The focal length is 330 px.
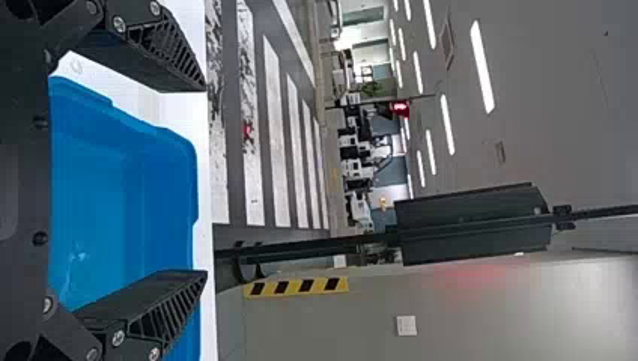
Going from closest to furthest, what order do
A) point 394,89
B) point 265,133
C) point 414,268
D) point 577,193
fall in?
point 414,268
point 577,193
point 265,133
point 394,89

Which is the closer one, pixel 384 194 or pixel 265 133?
pixel 265 133

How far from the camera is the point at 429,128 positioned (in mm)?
6275

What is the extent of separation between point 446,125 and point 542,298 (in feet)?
12.155

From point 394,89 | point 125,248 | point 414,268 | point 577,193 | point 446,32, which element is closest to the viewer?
point 125,248

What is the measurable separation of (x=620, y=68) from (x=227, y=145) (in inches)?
111.02

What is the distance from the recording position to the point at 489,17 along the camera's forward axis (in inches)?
152.89

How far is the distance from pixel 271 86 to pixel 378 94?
337.4 cm

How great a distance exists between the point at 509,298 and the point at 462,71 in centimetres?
361.2

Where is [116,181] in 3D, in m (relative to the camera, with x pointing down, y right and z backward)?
(0.003, -0.275, -0.432)

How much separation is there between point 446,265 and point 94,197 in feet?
7.666

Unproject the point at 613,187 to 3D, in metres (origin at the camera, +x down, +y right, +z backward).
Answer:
(0.058, 2.074, -2.319)

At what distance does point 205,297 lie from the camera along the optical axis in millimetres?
608

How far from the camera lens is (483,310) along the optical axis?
7.080 ft

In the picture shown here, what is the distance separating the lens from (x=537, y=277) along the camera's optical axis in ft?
6.988

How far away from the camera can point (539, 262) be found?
218.4 centimetres

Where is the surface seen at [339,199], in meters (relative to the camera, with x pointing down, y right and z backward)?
(0.414, 0.325, -6.738)

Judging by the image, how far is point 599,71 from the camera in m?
2.372

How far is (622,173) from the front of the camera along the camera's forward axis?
7.365 feet

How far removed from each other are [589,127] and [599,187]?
46.9 centimetres

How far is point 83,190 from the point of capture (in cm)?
38.1

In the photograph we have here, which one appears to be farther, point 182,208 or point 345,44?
point 345,44

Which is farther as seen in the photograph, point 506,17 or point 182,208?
point 506,17
